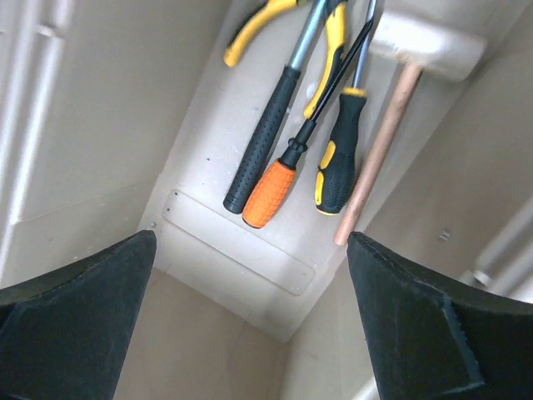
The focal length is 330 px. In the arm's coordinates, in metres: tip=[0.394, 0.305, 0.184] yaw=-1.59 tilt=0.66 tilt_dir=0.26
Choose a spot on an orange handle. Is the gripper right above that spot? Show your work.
Orange handle: pixel (265, 200)
Where the gripper would land: (288, 186)
Error right in the picture: about -0.020 m
Error up in the picture: about -0.013 m
Picture right, in the arm's axes = (cos(yaw), sin(yaw)) = (cos(-1.59), sin(-1.59)) = (-0.019, -1.000)
Picture up, in the arm's axes = (-sin(yaw), cos(yaw)) = (1.000, -0.019)
Move = error right * picture right + error up * picture up = -0.020 * (-0.019, -1.000) + (-0.013) * (1.000, -0.019) = (-0.013, 0.020) m
Target = tip + move = (0.394, 0.305) + (-0.013, 0.020) = (0.381, 0.325) m
Distance to move = sqrt((-0.013)^2 + 0.020^2) = 0.024 m
Lined up (within 0.02 m)? 0.024 >= 0.02, so no
